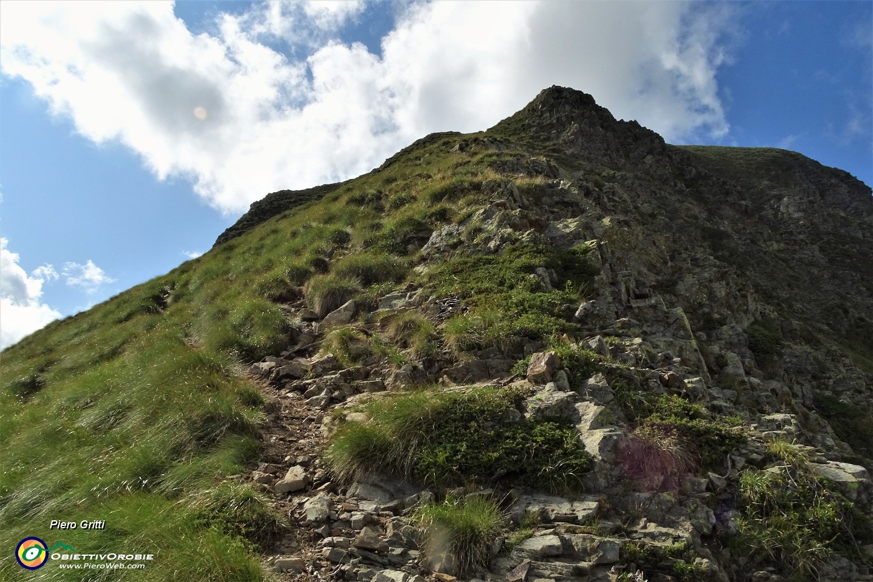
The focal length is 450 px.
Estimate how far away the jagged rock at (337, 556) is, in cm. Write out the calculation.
Endpoints: (321, 553), (350, 558)
True size ≈ 31.2 cm
Size in the image = √((350 − 321)² + (558 − 553)²) = 29 px
Depth = focal length × true size ÷ size in the image = 450 × 31.2 ÷ 29 = 484.1 cm
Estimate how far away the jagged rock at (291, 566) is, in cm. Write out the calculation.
Endpoints: (273, 564), (305, 567)
True size ≈ 33.5 cm
Size in the image = √((305 − 273)² + (567 − 564)²) = 32 px
Depth = focal length × true size ÷ size in the image = 450 × 33.5 ÷ 32 = 471.1 cm
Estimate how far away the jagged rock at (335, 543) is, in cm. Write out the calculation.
Endpoints: (320, 542), (350, 546)
True size ≈ 32.6 cm
Size in the image = √((350 − 320)² + (546 − 542)²) = 30 px
Depth = focal length × true size ÷ size in the image = 450 × 32.6 ÷ 30 = 489.0 cm
